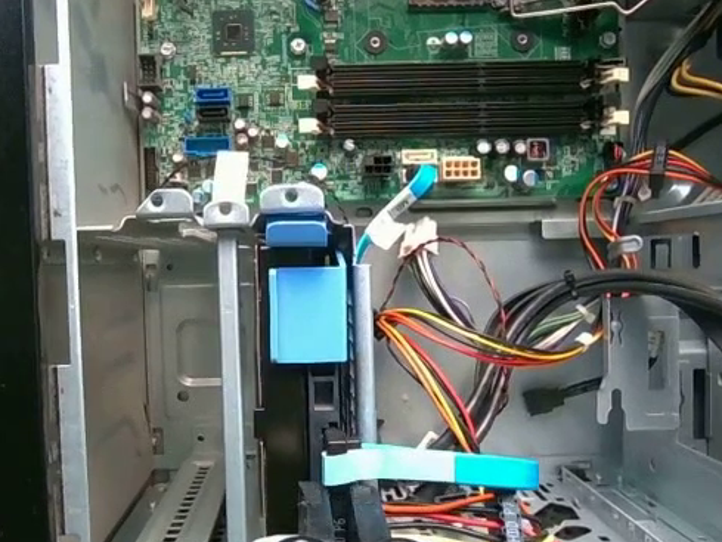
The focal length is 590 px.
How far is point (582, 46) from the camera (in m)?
0.294
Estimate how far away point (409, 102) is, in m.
0.292
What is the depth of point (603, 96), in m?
0.281
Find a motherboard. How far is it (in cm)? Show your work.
Location: (353, 55)
Opposite edges: (139, 64), (619, 64)
Size in the image = 619 - 139 = 480 px
Physical size ≈ 23.6 cm
Distance from the camera = focal length × physical size / size in the image = 590 × 23.6 / 480 = 29.0 cm
